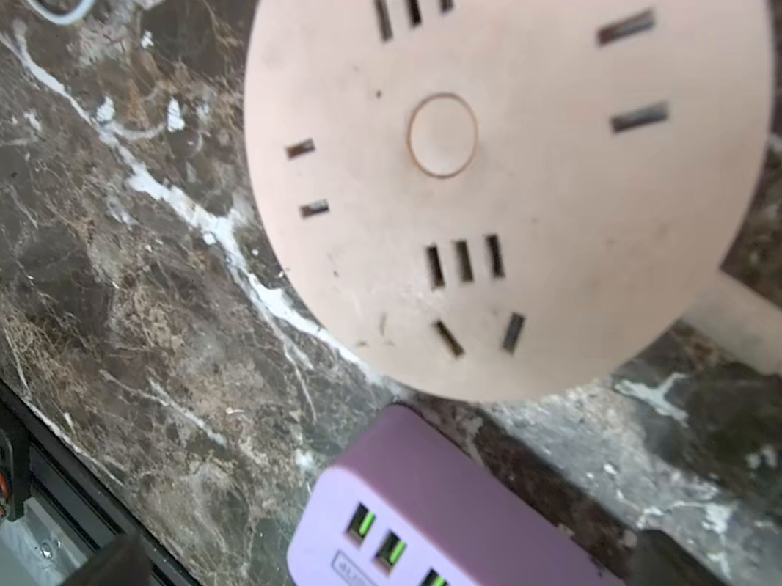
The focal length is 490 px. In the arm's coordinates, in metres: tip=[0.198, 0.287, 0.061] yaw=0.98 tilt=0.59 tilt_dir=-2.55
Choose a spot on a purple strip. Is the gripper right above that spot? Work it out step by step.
Purple strip: at (455, 529)
Where the gripper would land: (479, 431)
Offset right in the picture ≈ 0.003 m
Offset up in the picture ≈ -0.011 m
Picture right, in the arm's axes = (cos(yaw), sin(yaw)) = (cos(0.98), sin(0.98)) = (0.557, 0.830)
Picture up, in the arm's axes = (-sin(yaw), cos(yaw)) = (-0.830, 0.557)
Move = offset right × picture right + offset up × picture up = 0.003 × (0.557, 0.830) + (-0.011) × (-0.830, 0.557) = (0.011, -0.004) m
Target = tip + move = (0.198, 0.287) + (0.011, -0.004) = (0.209, 0.283) m
Length of the move = √(0.011² + (-0.004)²) = 0.012 m
Lined up (within 0.02 m)? 0.012 < 0.02, so yes
